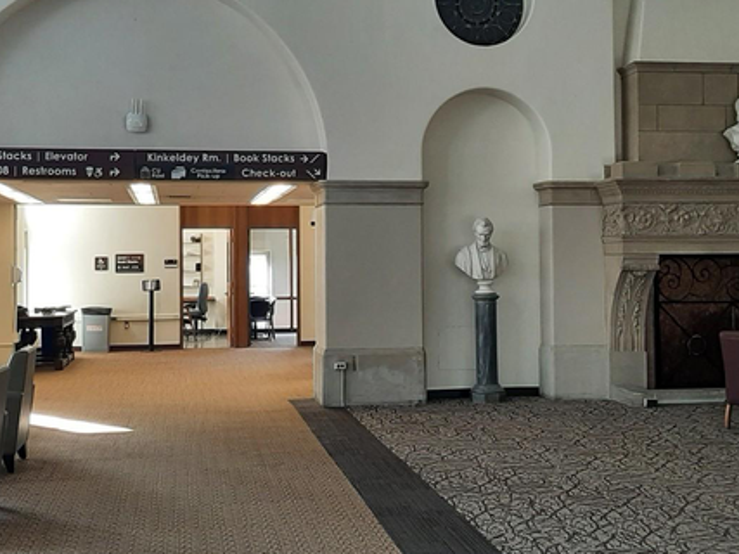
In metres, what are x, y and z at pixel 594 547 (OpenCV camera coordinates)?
(1.08, 1.30, 4.72)

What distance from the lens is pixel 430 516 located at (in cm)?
537

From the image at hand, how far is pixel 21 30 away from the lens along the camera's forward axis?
9.26 meters

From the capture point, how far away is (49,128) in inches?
365

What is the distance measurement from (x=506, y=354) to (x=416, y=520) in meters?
4.96

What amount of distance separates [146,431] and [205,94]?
330 centimetres

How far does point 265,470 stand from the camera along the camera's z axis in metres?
6.64

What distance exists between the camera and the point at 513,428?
8.22m

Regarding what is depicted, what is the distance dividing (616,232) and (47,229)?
10.7 meters

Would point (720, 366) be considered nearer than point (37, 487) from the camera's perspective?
No

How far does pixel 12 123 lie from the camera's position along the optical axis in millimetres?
9248

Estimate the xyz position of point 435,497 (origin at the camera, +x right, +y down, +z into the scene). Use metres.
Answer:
(0.39, 1.29, 5.80)

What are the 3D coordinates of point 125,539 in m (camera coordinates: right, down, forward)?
(-1.21, 1.31, 4.94)

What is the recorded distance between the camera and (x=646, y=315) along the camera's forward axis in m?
10.00

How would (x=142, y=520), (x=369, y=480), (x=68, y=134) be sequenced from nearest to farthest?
(x=142, y=520)
(x=369, y=480)
(x=68, y=134)

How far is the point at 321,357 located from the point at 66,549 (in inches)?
194

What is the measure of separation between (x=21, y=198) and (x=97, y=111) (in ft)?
11.3

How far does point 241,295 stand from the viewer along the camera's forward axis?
688 inches

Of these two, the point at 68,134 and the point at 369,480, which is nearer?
the point at 369,480

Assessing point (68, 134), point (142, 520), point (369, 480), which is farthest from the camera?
point (68, 134)

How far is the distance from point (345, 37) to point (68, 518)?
5689mm

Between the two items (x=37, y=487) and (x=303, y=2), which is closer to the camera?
(x=37, y=487)

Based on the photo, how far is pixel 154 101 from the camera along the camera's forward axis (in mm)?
9418
